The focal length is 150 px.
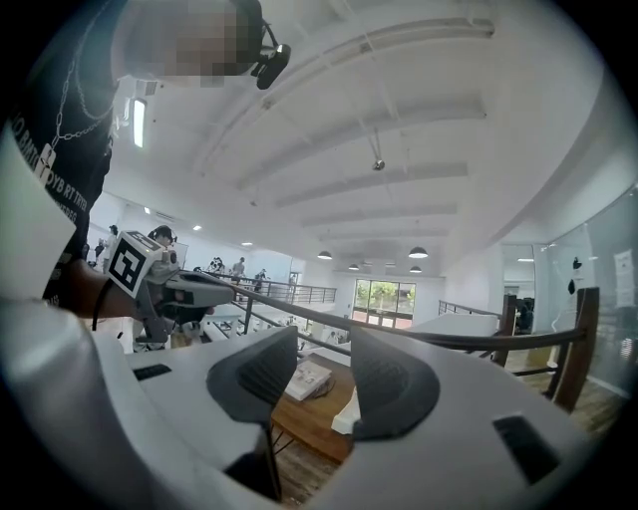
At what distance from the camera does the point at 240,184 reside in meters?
4.136

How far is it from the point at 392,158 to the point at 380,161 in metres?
1.251

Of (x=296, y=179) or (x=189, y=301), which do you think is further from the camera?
(x=296, y=179)

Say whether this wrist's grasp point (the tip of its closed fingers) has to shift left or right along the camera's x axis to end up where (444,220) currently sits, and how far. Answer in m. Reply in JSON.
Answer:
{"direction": "right", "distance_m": 4.060}

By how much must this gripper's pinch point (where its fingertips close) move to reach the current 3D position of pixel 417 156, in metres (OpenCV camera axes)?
(1.960, -2.017, 2.332)

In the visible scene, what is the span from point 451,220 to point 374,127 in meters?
4.062

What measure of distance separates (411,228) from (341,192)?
10.689 ft

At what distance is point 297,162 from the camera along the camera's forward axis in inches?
114.83

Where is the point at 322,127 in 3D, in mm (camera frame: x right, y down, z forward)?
(25, -2258, 2217)

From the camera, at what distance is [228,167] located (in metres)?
3.353

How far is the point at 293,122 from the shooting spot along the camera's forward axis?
6.993ft

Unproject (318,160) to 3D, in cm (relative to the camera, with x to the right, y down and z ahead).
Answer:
(-5.9, -211.9, 312.1)

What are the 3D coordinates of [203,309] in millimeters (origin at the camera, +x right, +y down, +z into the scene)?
(-187, 90, 196)

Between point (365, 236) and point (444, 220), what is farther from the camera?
point (365, 236)

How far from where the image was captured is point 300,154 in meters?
2.798

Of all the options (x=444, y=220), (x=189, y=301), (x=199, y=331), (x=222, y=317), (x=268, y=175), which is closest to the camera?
(x=189, y=301)

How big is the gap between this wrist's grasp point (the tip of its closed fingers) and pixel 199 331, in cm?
319.1

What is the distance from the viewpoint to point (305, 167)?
3.414 metres

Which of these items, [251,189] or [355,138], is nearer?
[355,138]

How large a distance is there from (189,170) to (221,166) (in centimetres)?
101.4

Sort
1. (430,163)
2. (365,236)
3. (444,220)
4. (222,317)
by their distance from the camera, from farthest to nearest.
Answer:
(365,236), (444,220), (430,163), (222,317)

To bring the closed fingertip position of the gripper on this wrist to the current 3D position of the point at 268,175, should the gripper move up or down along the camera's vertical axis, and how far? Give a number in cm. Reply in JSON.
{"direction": "up", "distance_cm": 199.0}

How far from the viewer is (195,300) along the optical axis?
0.555 ft

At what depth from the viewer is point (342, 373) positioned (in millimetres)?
767

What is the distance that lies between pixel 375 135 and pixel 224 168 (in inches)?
149.47

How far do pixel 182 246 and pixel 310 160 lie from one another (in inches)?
225.08

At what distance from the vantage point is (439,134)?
5.858 feet
